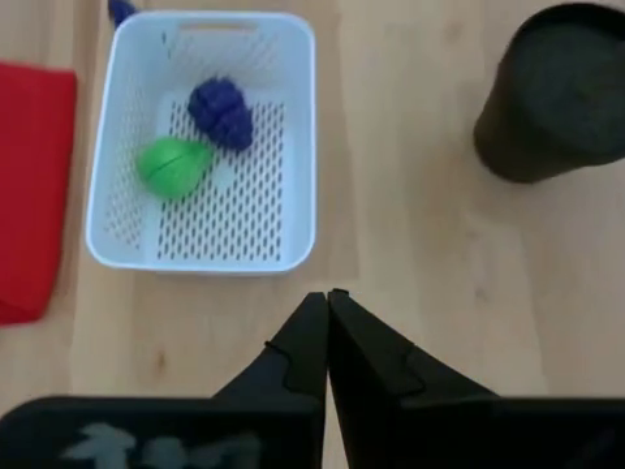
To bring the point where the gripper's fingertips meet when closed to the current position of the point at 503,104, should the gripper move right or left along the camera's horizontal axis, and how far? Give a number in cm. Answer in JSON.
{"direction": "right", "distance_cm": 13.4}

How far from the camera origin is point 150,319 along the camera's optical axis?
331 millimetres

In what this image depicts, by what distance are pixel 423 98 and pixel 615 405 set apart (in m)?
0.400

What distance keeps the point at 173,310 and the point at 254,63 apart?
21.5 cm

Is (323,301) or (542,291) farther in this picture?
(542,291)

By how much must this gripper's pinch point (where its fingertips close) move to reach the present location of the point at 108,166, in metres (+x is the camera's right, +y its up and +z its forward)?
(-0.146, 0.067, 0.176)

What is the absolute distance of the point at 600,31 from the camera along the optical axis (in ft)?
1.076

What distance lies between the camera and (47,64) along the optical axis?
380 millimetres

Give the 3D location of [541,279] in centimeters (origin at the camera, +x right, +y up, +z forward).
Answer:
(19.2, -3.8, 36.7)

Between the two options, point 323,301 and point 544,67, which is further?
point 544,67

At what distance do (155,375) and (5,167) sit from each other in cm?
22.0

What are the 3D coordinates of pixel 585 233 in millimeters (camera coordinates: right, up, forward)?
(236, 0, 380)

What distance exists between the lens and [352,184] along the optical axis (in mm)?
376

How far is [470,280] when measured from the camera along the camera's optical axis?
1.188 feet

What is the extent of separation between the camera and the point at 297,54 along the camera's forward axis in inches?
12.93

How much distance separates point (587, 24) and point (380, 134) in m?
0.170

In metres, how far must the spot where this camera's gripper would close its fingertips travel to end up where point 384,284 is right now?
0.254

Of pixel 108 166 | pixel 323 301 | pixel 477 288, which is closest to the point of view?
pixel 323 301

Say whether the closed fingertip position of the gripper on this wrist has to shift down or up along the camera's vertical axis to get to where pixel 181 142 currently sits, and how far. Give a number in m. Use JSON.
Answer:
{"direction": "up", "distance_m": 0.091}

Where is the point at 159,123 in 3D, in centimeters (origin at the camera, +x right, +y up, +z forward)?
(-13.8, 10.0, 36.9)

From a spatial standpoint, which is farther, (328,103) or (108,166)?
(328,103)

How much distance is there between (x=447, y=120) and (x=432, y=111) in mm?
16

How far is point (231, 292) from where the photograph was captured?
13.48 inches

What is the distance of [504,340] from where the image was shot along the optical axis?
352 mm

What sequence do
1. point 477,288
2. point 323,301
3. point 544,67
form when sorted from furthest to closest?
point 477,288 > point 544,67 > point 323,301

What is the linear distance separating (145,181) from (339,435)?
25.1 cm

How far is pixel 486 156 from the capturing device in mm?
379
